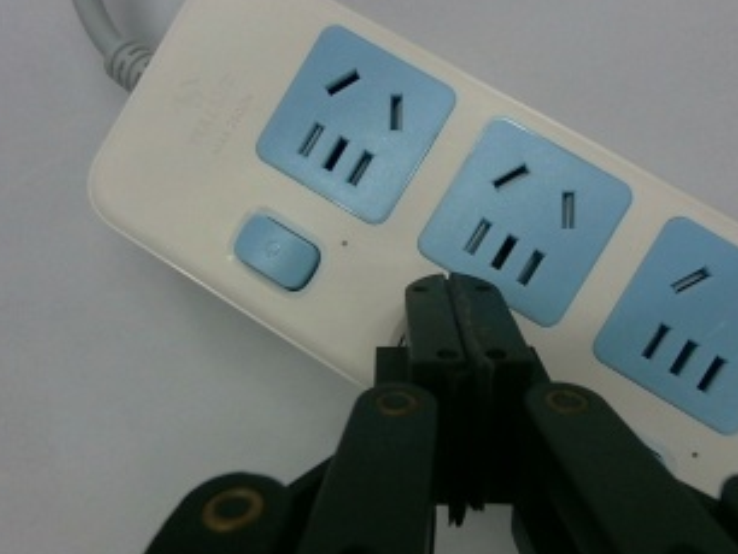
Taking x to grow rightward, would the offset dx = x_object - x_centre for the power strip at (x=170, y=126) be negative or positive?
Negative.

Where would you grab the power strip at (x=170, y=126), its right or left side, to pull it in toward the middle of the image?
Right.

